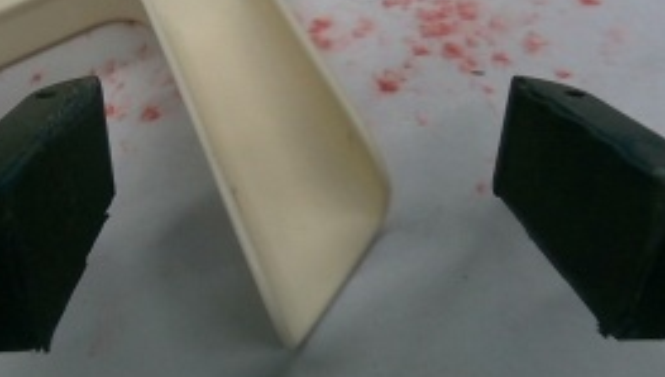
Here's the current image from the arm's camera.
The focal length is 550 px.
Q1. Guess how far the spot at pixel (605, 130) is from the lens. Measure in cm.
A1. 8.0 cm.

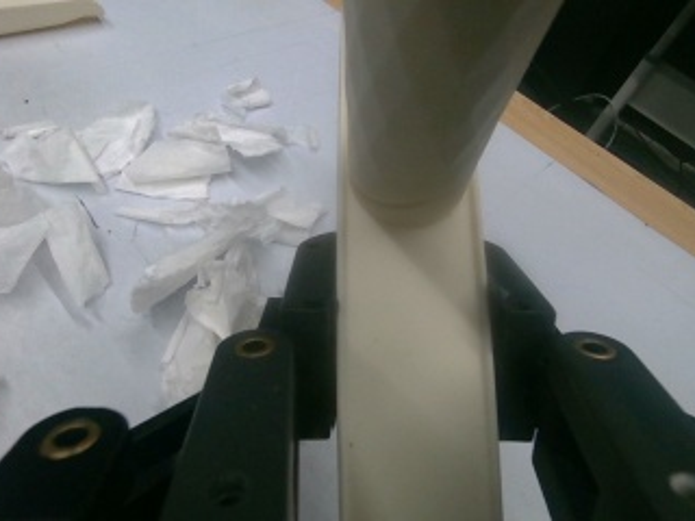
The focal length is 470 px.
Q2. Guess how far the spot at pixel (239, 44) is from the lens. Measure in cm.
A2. 36.1 cm.

